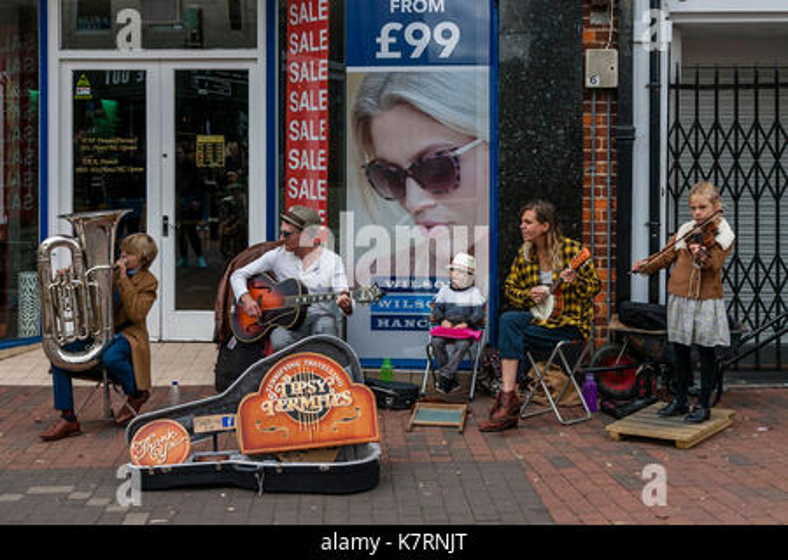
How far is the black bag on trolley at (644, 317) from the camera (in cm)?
770.7
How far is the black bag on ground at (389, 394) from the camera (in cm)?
775.4
